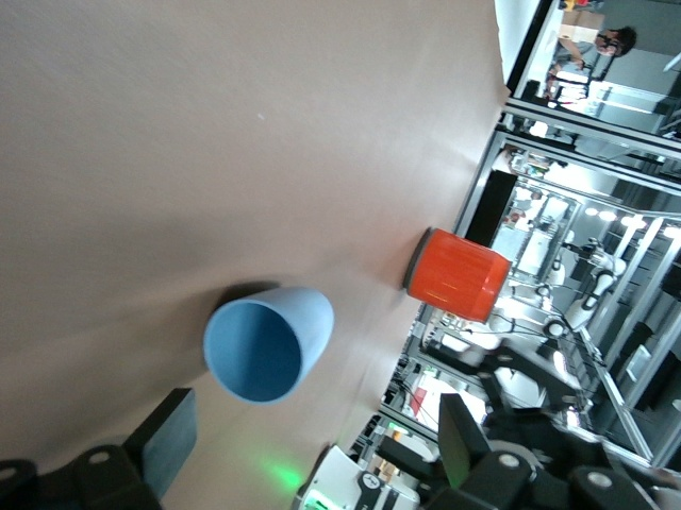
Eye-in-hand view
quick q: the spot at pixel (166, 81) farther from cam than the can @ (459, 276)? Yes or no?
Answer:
no
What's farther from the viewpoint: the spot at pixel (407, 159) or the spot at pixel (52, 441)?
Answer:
the spot at pixel (407, 159)
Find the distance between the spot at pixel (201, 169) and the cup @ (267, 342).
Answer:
177mm
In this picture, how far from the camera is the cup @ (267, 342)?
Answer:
359mm
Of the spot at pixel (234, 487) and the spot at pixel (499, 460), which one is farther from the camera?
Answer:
the spot at pixel (234, 487)
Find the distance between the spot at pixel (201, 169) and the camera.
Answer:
234mm
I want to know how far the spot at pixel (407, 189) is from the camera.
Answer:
677mm
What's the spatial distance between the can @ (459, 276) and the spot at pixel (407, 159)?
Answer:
398mm
